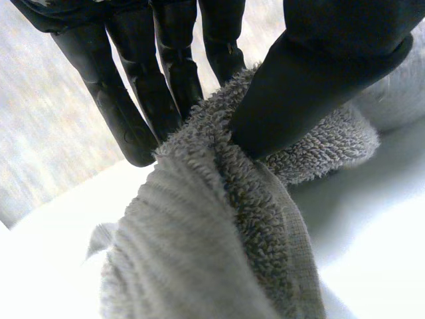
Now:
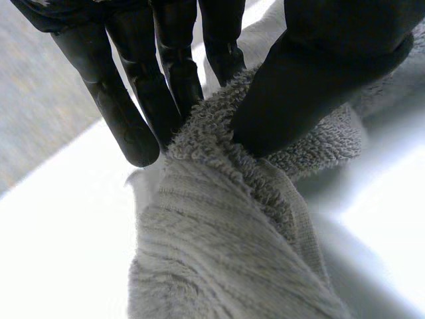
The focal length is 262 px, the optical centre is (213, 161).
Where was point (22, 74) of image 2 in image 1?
[70, 117]
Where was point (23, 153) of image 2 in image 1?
[55, 181]
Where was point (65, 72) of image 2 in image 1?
[103, 119]
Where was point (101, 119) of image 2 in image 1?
[124, 160]
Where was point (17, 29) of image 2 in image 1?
[74, 85]
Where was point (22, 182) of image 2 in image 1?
[48, 205]
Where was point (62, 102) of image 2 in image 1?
[95, 143]
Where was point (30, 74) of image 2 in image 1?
[75, 118]
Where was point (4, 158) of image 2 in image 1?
[39, 183]
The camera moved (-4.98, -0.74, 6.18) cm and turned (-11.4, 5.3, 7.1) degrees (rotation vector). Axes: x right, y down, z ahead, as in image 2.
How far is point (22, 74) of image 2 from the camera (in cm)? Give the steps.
Match in image 1: (70, 117)
Lens distortion: small
Corrected for the turn = (70, 117) rotated by (11.4, -5.3, -7.1) degrees = (20, 79)
Disparity in y = 79 − 74 = 5 px, too small to triangulate
Estimated depth ≈ 52.2 cm
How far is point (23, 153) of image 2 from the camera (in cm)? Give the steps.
Match in image 1: (55, 181)
Lens distortion: small
Corrected for the turn = (55, 181) rotated by (11.4, -5.3, -7.1) degrees = (21, 151)
Disparity in x = 21 − 23 = -2 px, too small to triangulate
Estimated depth ≈ 56.9 cm
